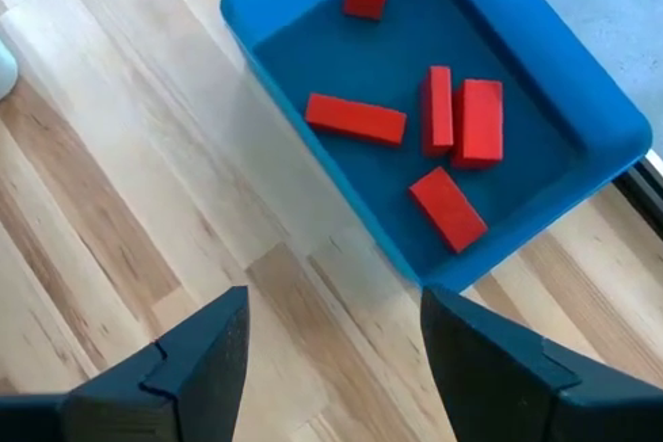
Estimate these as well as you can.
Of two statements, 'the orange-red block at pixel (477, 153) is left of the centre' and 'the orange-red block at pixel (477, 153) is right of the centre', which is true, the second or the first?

The second

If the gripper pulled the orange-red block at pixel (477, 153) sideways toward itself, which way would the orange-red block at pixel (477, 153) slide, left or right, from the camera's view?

Left

